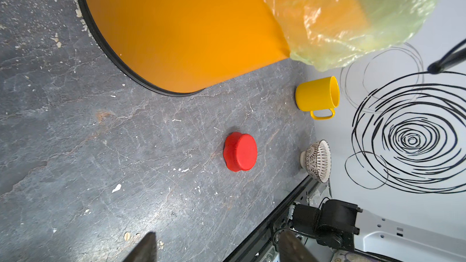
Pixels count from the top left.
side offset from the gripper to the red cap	Right: 4.0 centimeters
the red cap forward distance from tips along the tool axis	23.6 centimeters
